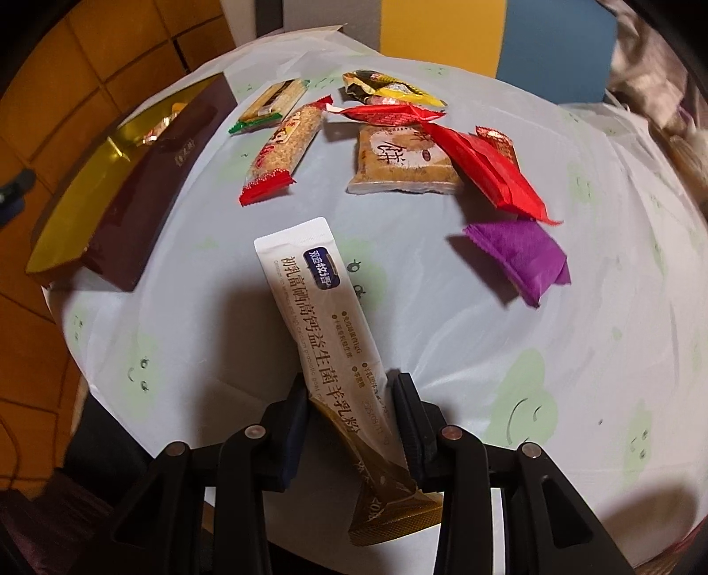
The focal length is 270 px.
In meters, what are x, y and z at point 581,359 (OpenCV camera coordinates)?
(0.140, 0.031, 0.119)

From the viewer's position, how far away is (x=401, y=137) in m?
0.163

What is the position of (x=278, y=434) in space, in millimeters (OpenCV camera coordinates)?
(-22, 39, 77)

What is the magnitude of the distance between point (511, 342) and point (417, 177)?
0.113 meters

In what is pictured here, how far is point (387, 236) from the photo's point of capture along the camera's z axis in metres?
0.156

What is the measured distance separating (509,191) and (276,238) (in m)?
0.133

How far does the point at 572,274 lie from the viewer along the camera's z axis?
0.455 feet

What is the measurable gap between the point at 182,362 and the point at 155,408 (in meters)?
0.038

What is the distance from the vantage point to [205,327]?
14.4 centimetres

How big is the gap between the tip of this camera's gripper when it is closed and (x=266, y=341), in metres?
0.050

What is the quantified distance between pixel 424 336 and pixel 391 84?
225mm

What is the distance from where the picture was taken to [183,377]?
13.5 cm

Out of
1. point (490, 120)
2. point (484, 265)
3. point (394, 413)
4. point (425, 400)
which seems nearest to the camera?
point (394, 413)

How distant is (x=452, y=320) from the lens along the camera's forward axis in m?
0.135

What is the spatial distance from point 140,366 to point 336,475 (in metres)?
0.143

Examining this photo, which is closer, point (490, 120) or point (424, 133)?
point (424, 133)

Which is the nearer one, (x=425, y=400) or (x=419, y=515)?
(x=419, y=515)

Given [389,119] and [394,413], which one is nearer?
[394,413]

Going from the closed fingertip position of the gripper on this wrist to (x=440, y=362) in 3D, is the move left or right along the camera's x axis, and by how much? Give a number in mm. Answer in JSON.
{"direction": "right", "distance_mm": 43}

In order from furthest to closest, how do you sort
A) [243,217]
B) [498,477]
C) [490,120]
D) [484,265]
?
[490,120] > [243,217] > [484,265] > [498,477]

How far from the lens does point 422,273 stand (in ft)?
0.479

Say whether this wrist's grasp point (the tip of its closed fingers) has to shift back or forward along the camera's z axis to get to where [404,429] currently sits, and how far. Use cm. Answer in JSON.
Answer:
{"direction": "back", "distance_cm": 4.2}

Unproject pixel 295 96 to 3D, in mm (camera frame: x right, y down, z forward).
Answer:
(-58, -225, 220)

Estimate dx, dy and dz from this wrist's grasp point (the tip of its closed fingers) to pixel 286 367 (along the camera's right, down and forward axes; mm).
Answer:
(-33, -7, 4)

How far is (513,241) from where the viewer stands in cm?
12.3

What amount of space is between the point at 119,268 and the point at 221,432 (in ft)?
0.478

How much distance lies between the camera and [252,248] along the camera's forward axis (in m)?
0.160
